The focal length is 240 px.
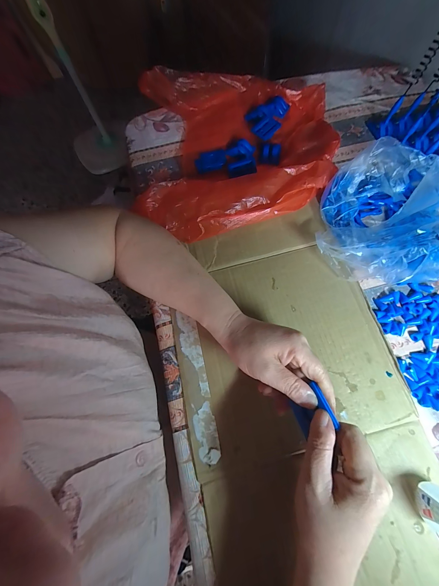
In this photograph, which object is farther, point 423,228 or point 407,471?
point 423,228

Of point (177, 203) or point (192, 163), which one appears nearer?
point (177, 203)

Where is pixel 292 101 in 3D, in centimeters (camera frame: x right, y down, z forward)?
(13.9, -36.1, 43.0)

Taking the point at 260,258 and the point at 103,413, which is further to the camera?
the point at 260,258

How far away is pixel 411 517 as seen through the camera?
236 mm

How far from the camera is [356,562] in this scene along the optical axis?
6.93 inches

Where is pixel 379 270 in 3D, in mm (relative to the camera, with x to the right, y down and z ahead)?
(200, -29, 288)

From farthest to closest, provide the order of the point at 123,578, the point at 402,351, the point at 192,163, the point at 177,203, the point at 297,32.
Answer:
the point at 297,32 > the point at 192,163 > the point at 177,203 > the point at 402,351 > the point at 123,578

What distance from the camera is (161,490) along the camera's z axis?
251 millimetres

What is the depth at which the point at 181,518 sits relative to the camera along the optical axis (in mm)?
312

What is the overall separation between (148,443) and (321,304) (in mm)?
254

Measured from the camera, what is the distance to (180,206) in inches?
13.49

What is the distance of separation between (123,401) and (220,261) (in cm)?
20.3

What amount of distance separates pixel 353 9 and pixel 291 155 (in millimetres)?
677

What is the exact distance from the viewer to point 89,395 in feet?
0.716

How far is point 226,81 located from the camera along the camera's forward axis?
1.464 feet

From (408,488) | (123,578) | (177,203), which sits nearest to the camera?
(123,578)

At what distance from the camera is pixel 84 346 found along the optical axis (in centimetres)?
21.6

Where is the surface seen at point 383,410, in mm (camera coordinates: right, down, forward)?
(185, 131, 266)

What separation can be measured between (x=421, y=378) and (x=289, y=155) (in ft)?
1.220

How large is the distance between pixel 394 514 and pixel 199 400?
223 millimetres

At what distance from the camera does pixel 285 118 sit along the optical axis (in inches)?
16.97

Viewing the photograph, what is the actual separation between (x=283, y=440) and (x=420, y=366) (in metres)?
0.183
